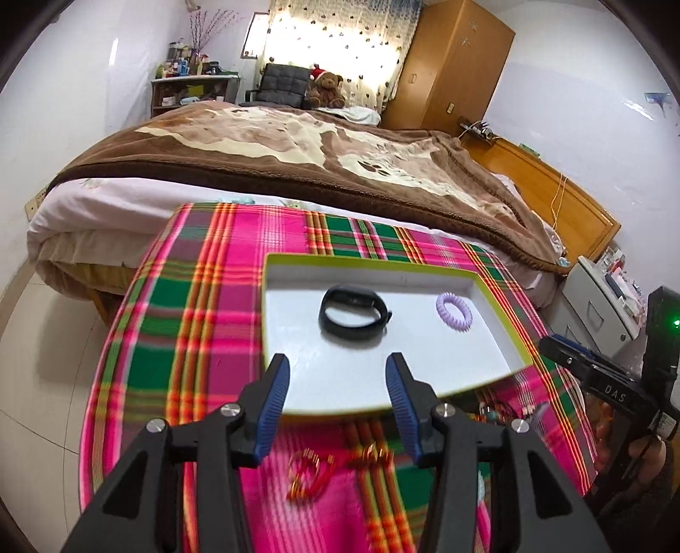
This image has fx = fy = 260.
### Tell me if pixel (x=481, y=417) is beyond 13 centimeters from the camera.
yes

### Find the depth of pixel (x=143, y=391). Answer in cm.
Close to 14.1 centimeters.

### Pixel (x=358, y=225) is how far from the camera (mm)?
About 379 millimeters.

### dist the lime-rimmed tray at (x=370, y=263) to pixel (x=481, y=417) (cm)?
Somewhere around 19.4 centimeters.

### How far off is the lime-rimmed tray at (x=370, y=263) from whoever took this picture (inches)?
The depth is 10.8 inches.

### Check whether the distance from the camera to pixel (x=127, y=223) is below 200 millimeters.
no

